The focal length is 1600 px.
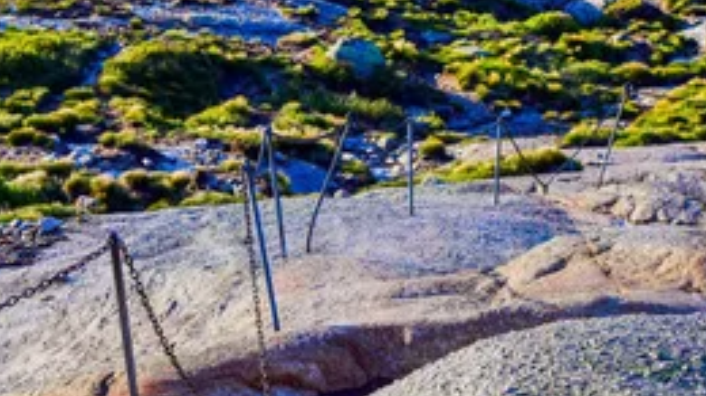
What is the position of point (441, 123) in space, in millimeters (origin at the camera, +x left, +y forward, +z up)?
(-2367, 42678, 2000)

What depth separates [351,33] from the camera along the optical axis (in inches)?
2063

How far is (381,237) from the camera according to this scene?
65.3 ft

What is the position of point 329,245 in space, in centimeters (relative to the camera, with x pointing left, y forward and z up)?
(28, 1984, -59)

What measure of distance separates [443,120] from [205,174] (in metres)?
12.9

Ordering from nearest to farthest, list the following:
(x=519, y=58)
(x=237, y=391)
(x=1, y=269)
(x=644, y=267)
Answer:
(x=237, y=391)
(x=644, y=267)
(x=1, y=269)
(x=519, y=58)

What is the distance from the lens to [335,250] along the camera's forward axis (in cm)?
1940

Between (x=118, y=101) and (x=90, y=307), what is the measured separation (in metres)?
23.6

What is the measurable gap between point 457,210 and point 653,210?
2.79 meters

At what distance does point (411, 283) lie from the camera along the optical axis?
55.6 ft

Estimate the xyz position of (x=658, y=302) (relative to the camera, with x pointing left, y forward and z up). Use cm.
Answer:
(-298, 1541, -102)

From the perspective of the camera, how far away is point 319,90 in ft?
145

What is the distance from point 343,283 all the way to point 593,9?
49.4 metres

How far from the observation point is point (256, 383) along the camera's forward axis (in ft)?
46.6

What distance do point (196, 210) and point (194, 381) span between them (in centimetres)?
967

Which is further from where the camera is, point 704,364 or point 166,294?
point 166,294

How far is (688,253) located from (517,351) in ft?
24.6

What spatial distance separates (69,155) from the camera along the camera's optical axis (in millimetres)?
34799

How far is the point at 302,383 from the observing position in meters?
14.3

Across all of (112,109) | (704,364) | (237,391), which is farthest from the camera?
(112,109)

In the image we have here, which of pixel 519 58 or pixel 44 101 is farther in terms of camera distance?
pixel 519 58

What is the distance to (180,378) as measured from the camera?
14.1 metres
